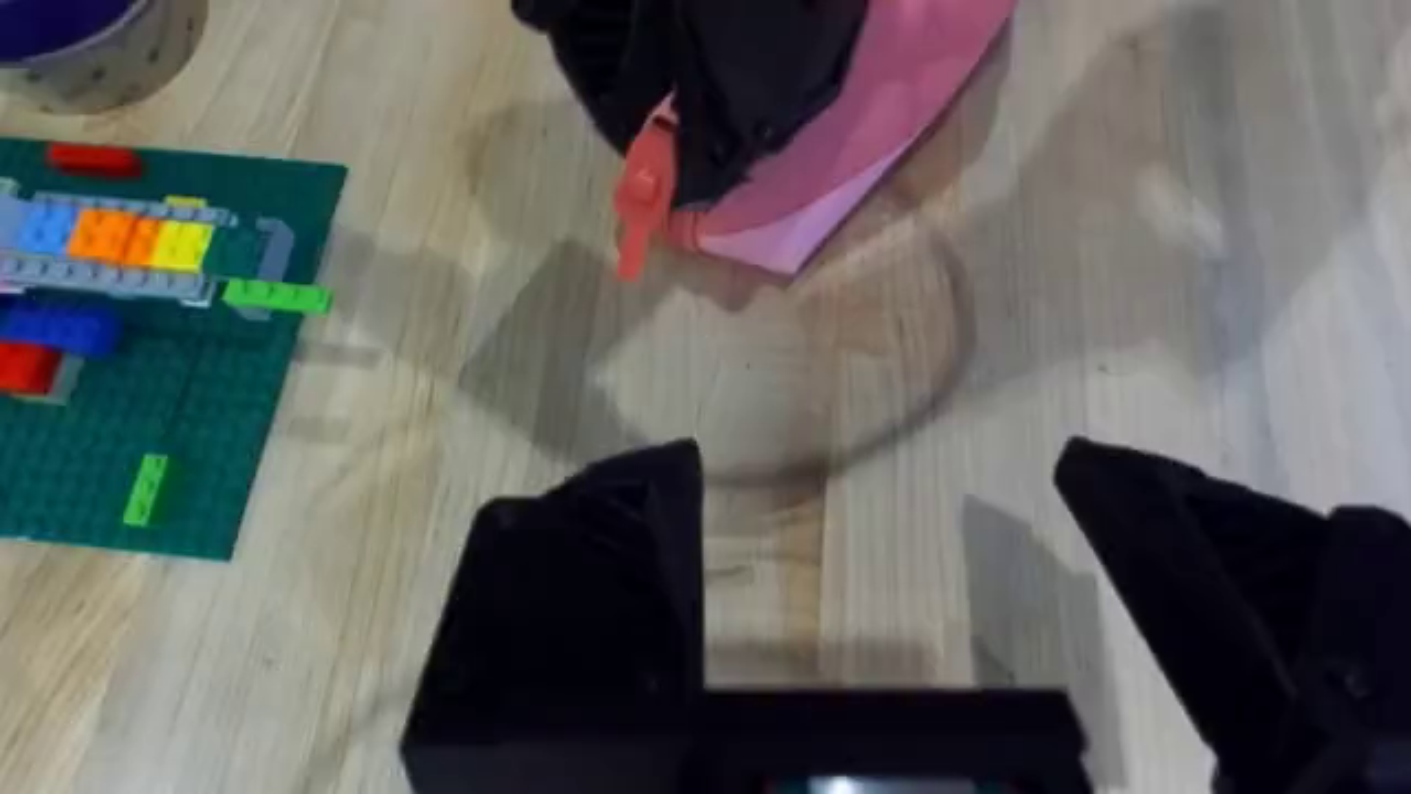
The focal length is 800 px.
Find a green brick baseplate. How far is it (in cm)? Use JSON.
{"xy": [300, 298], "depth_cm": 24.6}
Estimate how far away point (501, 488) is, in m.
0.281
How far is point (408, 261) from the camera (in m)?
0.312
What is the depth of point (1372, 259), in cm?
30.8
